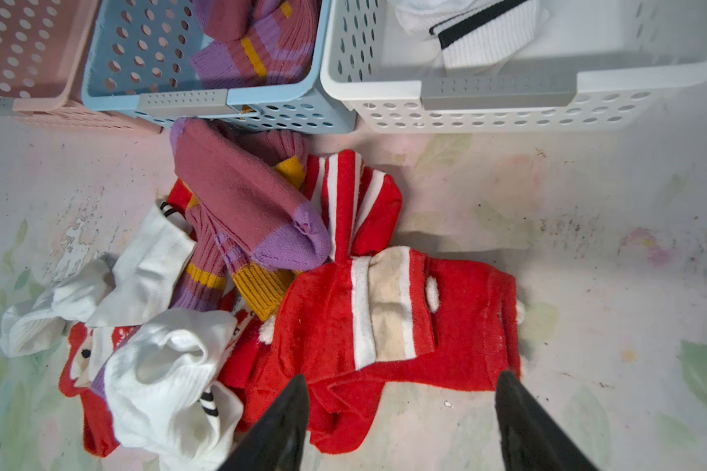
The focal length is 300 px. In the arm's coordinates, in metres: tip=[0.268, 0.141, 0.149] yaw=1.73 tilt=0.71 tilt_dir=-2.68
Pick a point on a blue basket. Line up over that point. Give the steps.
Blue basket: at (140, 80)
Going straight down, the gripper lands at: (441, 326)
Offset right in the picture ≈ -0.265 m
Offset up in the picture ≈ 0.199 m
Picture right, in the arm's axes = (cos(yaw), sin(yaw)) = (cos(1.73), sin(1.73)) = (-0.159, 0.987)
Picture up, in the arm's axes = (-sin(yaw), cos(yaw)) = (-0.987, -0.159)
Move = offset right × picture right + offset up × picture up = -0.265 × (-0.159, 0.987) + 0.199 × (-0.987, -0.159) = (-0.154, -0.293) m
Target = tip + move = (0.268, 0.141) + (-0.154, -0.293) = (0.114, -0.152) m
Length of the move = √((-0.154)² + (-0.293)²) = 0.331 m
Already lined up (within 0.02 m)? 0.331 ≥ 0.02, so no
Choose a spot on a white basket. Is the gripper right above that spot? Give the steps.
White basket: at (634, 39)
Going straight down, the gripper lands at: (441, 326)
Offset right in the picture ≈ 0.146 m
Offset up in the picture ≈ 0.191 m
Picture right, in the arm's axes = (cos(yaw), sin(yaw)) = (cos(1.73), sin(1.73)) = (-0.159, 0.987)
Picture up, in the arm's axes = (-sin(yaw), cos(yaw)) = (-0.987, -0.159)
Move = offset right × picture right + offset up × picture up = 0.146 × (-0.159, 0.987) + 0.191 × (-0.987, -0.159) = (-0.212, 0.114) m
Target = tip + move = (0.268, 0.141) + (-0.212, 0.114) = (0.056, 0.255) m
Length of the move = √((-0.212)² + 0.114²) = 0.241 m
Lined up (within 0.02 m)? 0.241 ≥ 0.02, so no
